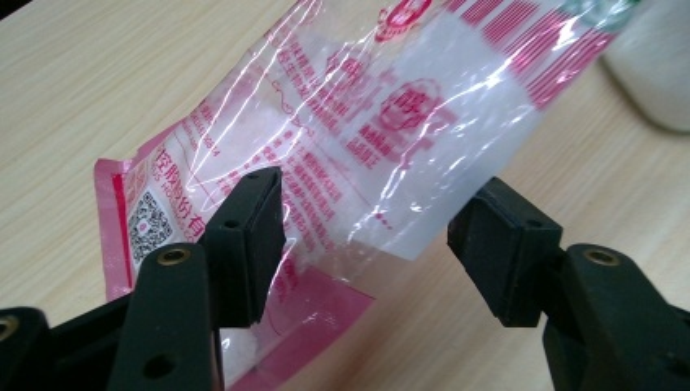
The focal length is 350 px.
Operator: Camera-to-spot at (681, 176) range?
Robot: ~15 cm
Operator: The spot at (669, 44) is how far from the spot at (365, 230)?
Robot: ~20 cm
Operator: Could you work out the distance between the spot at (34, 235) and the spot at (681, 176)?
Robot: ~33 cm
Operator: Which of the spot at (365, 230) and the spot at (345, 342) is at the front, depth-wise?
Robot: the spot at (365, 230)
